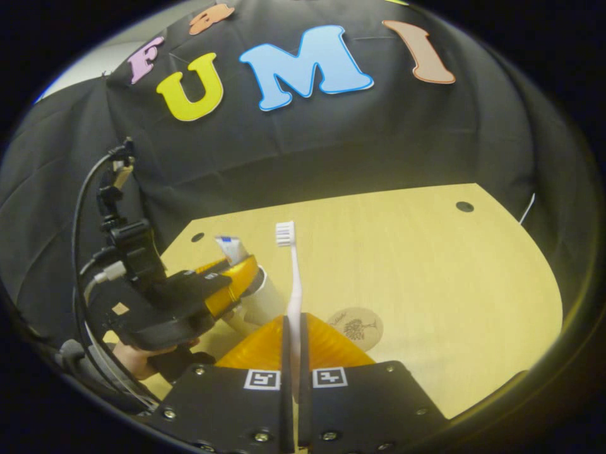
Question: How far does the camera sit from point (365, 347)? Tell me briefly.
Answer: The distance from the camera to point (365, 347) is 224 millimeters.

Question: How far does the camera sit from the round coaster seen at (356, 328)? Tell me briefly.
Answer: The distance from the camera to the round coaster seen at (356, 328) is 255 millimeters.

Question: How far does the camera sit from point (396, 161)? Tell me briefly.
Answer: The distance from the camera to point (396, 161) is 548 millimeters.

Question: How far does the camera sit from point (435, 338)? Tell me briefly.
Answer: The distance from the camera to point (435, 338) is 200 millimeters.

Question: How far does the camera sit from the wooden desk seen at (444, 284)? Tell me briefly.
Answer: The distance from the camera to the wooden desk seen at (444, 284) is 277 millimeters.

